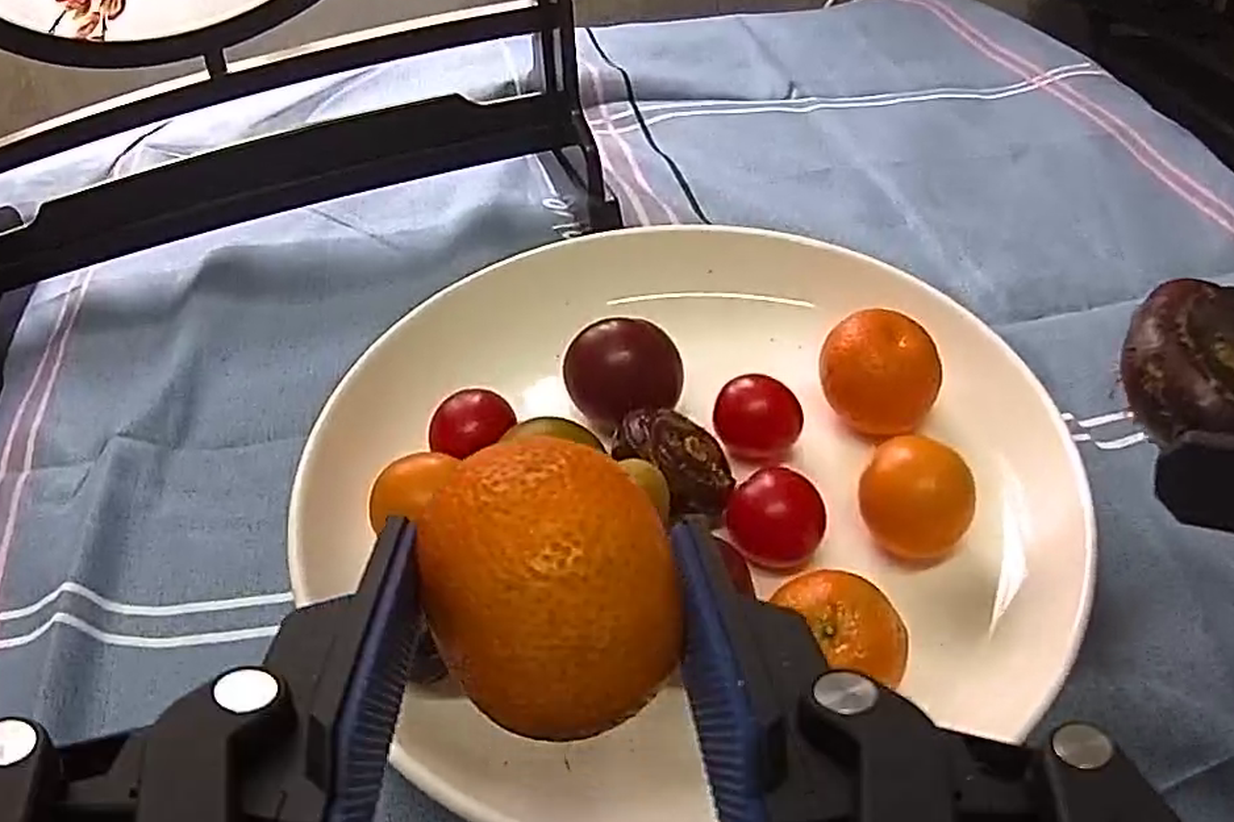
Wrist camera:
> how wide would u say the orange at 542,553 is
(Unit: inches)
Close to 1.3 inches.
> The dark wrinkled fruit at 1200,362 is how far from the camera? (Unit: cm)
Its depth is about 10.2 centimeters.
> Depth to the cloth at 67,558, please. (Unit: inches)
About 10.2 inches.
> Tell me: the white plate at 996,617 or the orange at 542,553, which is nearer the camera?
The closer one is the orange.
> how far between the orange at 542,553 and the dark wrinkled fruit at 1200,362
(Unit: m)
Approximately 0.112 meters.
